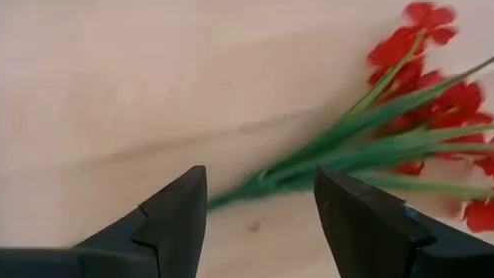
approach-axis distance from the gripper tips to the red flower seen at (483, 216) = 3.4 inches
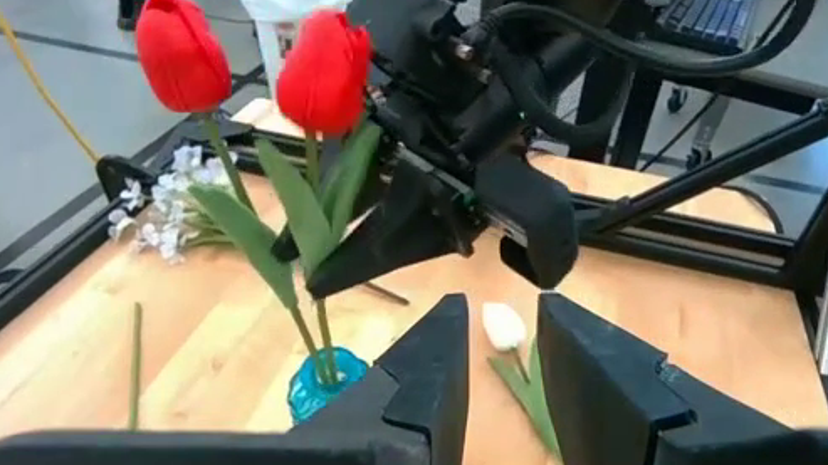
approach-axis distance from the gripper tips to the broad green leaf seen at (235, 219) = 5.9 inches
